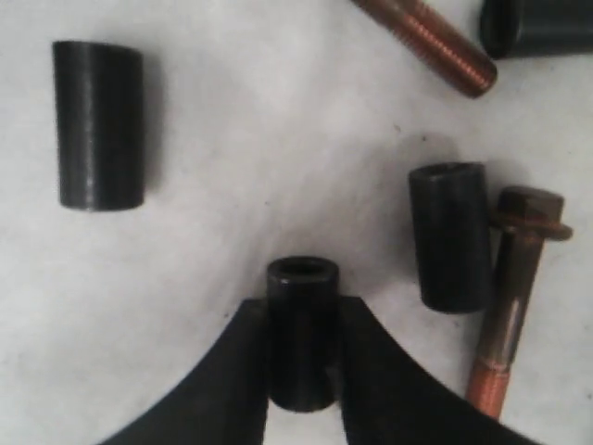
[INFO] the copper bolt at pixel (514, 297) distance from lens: 115 mm
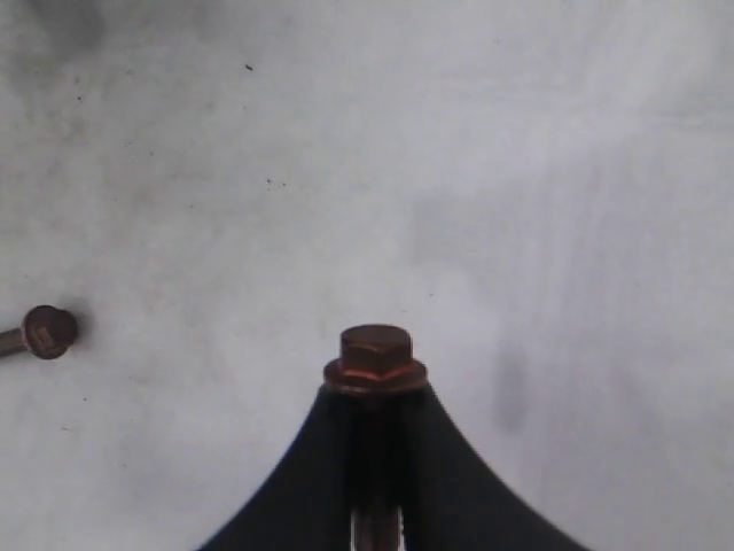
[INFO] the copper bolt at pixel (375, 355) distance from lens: 101 mm
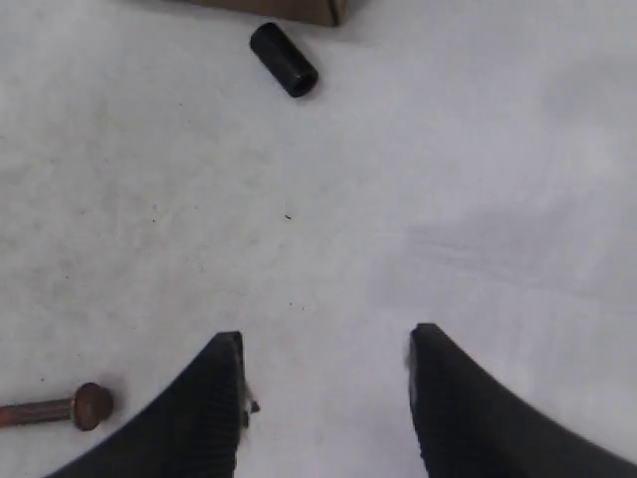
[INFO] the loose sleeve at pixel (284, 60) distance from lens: 250 mm
